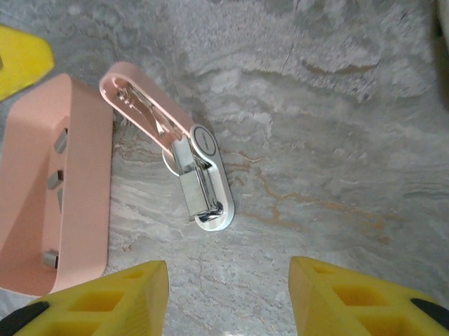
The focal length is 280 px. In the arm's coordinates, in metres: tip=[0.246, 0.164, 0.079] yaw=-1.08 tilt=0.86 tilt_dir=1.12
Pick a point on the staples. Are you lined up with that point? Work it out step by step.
Staples: at (53, 180)
Going straight down, the gripper lands at: (297, 255)
Offset right in the picture ≈ -0.258 m
Offset up in the picture ≈ 0.070 m
Picture right, in the arm's axes = (cos(yaw), sin(yaw)) = (cos(-1.08), sin(-1.08)) = (0.471, -0.882)
Picture up, in the arm's axes = (-sin(yaw), cos(yaw)) = (0.882, 0.471)
Move = offset right · picture right + offset up · picture up = -0.258 · (0.471, -0.882) + 0.070 · (0.882, 0.471) = (-0.060, 0.261) m
New position = tip + move = (0.246, 0.164) + (-0.060, 0.261) = (0.186, 0.425) m
Distance to move = √((-0.060)² + 0.261²) = 0.268 m
Lined up (within 0.02 m)? 0.268 ≥ 0.02, so no
